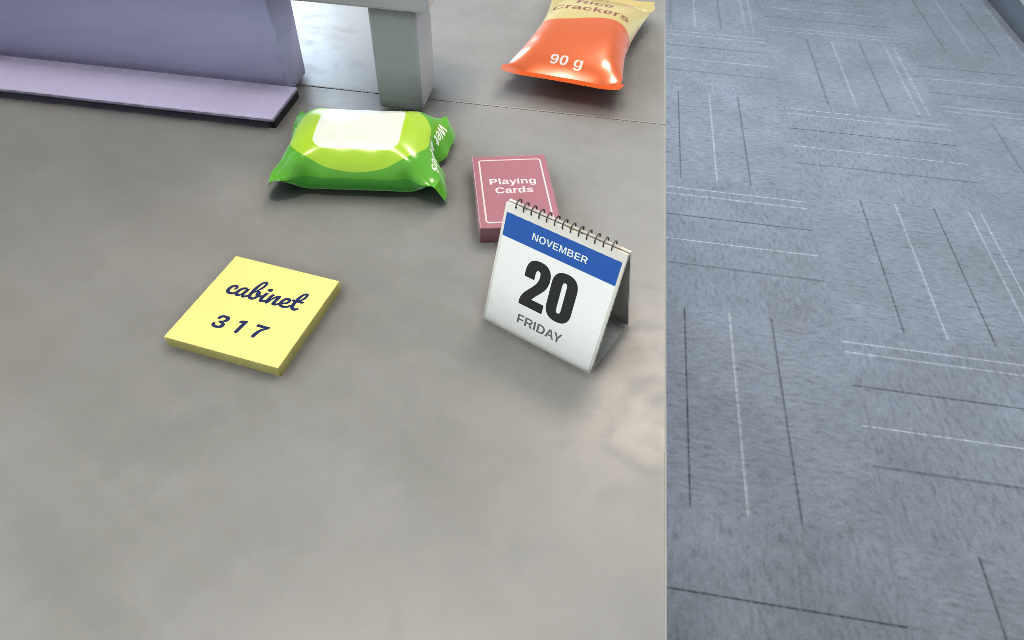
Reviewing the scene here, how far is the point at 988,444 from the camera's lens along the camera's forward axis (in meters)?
1.260

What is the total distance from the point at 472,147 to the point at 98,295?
29.5 centimetres

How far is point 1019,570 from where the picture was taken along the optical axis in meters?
1.093

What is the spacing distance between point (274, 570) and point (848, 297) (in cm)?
151.4

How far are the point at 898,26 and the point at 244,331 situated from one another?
2.952m

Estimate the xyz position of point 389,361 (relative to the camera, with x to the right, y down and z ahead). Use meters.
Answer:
(-0.073, 0.025, 0.394)

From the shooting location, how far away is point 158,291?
16.86 inches

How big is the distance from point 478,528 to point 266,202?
12.00 inches

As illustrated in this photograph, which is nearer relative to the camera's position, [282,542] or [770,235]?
[282,542]

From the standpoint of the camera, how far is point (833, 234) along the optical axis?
1678mm

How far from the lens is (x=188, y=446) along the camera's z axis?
35.1 cm

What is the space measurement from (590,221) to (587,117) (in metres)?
0.148

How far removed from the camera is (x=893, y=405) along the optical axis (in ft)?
4.320

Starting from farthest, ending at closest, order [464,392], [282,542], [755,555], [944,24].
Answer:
[944,24] → [755,555] → [464,392] → [282,542]

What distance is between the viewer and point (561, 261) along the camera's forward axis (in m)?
0.372

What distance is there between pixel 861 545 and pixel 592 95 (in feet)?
3.041

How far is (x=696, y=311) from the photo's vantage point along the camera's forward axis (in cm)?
147.8

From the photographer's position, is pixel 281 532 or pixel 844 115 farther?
pixel 844 115

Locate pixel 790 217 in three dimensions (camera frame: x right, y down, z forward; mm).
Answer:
(725, -267, 1721)

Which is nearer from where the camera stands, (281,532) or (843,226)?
(281,532)

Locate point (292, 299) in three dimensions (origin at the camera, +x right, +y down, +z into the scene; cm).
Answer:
(-13.8, -1.3, 41.6)

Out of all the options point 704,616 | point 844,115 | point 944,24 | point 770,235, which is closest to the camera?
point 704,616

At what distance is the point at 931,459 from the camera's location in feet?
4.049
